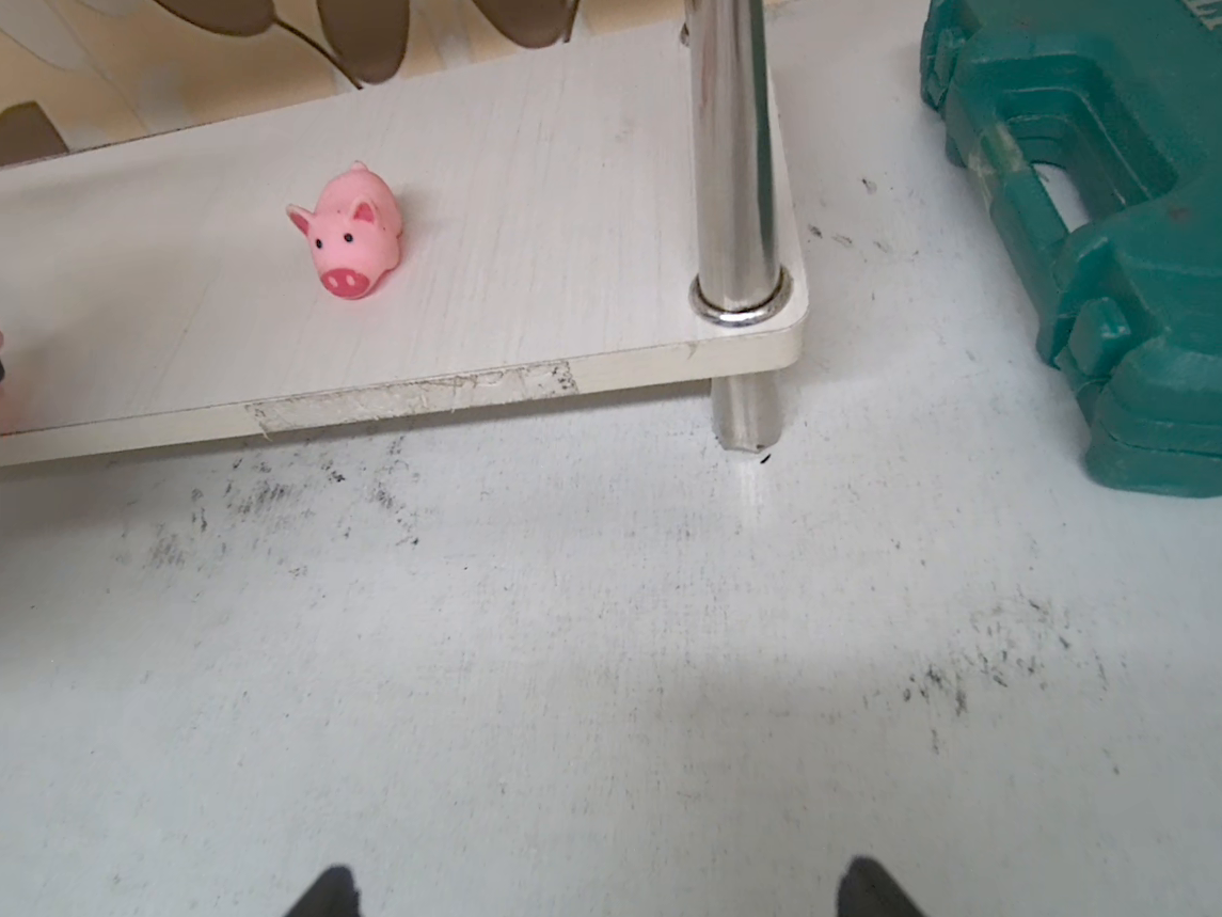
**Would a gripper entering from the left border of the photo reach the rounded pink toy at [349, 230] sooner than one entering from the right border?**
Yes.

**Would cropping away the left half of this picture keep the rounded pink toy in view?**
No.

